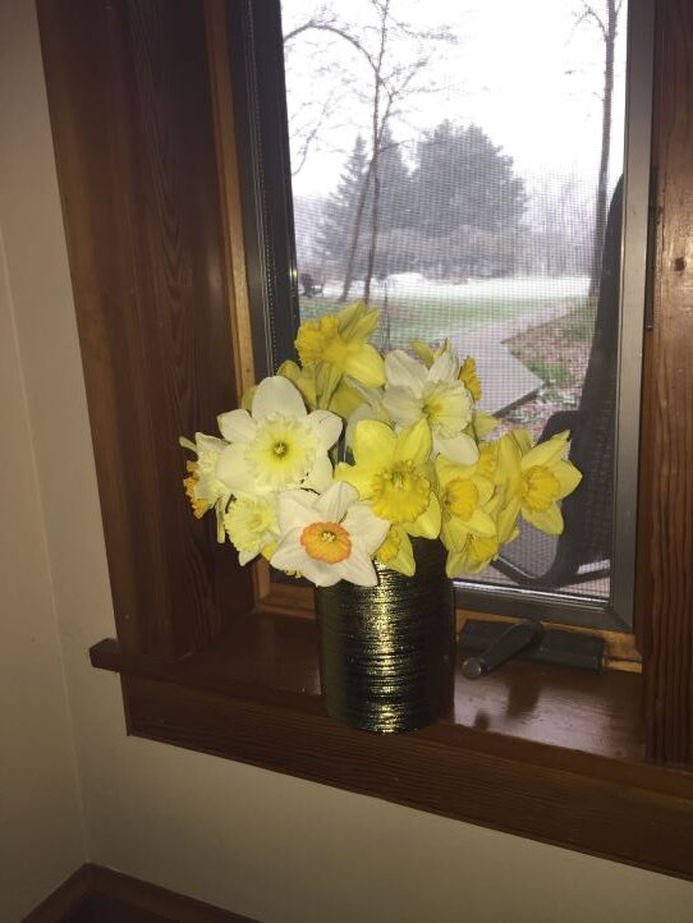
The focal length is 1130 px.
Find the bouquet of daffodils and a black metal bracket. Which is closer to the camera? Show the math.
Bouquet of daffodils: at (372, 460), depth ~ 76.2 cm
Black metal bracket: at (527, 646), depth ~ 93.6 cm
Compare the depths: 76.2 < 93.6
Answer: bouquet of daffodils
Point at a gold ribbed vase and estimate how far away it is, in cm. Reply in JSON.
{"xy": [390, 646], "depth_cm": 82.9}
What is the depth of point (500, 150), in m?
0.923
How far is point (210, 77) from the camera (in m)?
1.001
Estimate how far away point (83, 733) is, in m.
1.117
